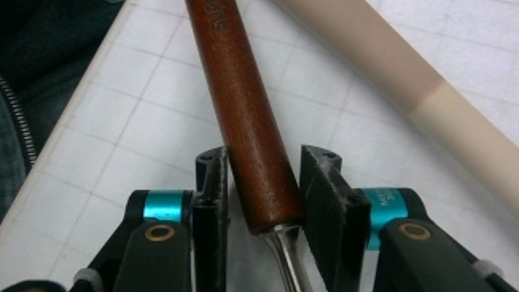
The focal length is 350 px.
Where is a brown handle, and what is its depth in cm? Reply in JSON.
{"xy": [258, 160], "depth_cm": 8.7}
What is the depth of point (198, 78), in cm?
13.1
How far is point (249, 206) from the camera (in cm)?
8.5
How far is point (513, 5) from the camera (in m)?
0.123
